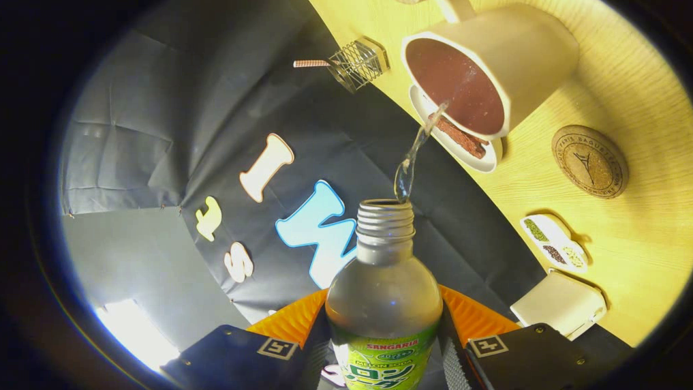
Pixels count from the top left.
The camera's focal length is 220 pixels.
Tell me how far into the scene the spot at pixel (x=499, y=320) sits, measured from the camera. (Unit: cm) Format: JSON
Answer:
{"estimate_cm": 7.2}
Give the 3D distance separating the small white dish at (x=554, y=243) and the white cup at (x=507, y=61). (Unit: cm) Format: JSON
Answer:
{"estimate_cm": 33.4}
Now determine: the spot at pixel (x=420, y=321) or the small white dish at (x=554, y=243), which is farther from the camera? Format: JSON
Answer:
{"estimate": "small white dish at (x=554, y=243)"}
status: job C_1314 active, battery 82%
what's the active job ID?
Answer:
C_1314
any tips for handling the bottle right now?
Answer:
Keep a firm, steady grip and avoid sudden moves, since its mouth is open and liquid is flowing.
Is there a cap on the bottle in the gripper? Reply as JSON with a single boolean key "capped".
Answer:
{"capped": false}
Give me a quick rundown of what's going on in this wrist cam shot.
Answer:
A gripper with orange pads is holding a bottle with a green and yellow label while clear liquid streams between it and a white mug. A wooden table with small dishes and a round coaster is off to one side. Big cut-out letters sit on a dark backdrop behind.
What depth would a depth sensor at the camera report for the white cup at (x=507, y=61) in cm? Format: JSON
Answer:
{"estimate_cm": 4.7}
